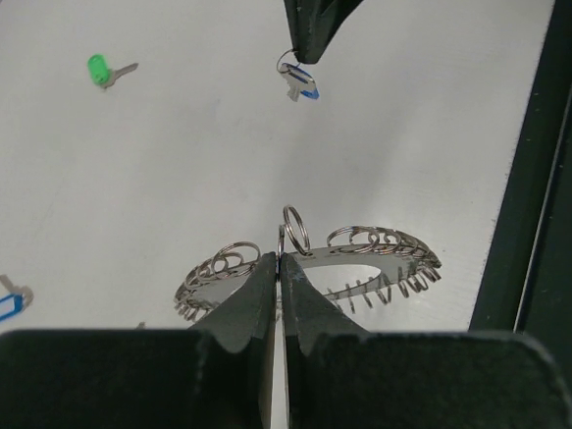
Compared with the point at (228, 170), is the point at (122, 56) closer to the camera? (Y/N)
N
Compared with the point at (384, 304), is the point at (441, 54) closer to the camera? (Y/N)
N
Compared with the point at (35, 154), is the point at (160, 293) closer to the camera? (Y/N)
Y
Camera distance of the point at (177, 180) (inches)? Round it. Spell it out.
sixteen inches
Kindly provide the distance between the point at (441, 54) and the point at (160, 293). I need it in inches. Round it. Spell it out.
fifteen inches
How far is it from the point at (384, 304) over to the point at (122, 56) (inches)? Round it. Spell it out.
seventeen inches
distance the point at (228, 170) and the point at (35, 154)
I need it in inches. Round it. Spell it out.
ten inches
